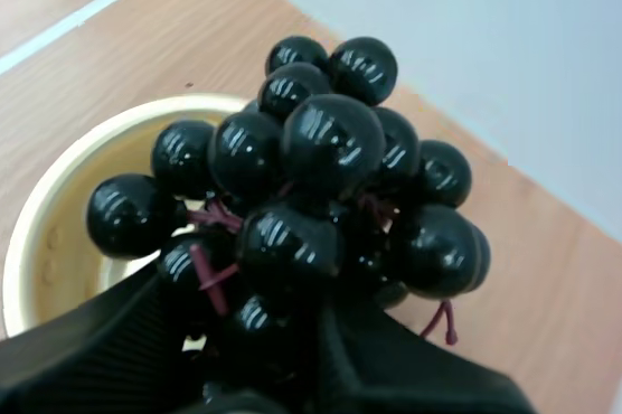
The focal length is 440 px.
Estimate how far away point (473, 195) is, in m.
0.291
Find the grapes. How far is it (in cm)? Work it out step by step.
Pixel: (316, 182)
Edges: (281, 134), (382, 157)
Span in pixels = √((382 − 281)² + (157 − 134)²) = 104 px
Actual span ≈ 2.3 cm
Depth = focal length × actual span ÷ span in pixels = 440 × 2.3 ÷ 104 = 9.7 cm
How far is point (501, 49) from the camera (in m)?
0.261
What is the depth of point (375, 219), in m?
0.116
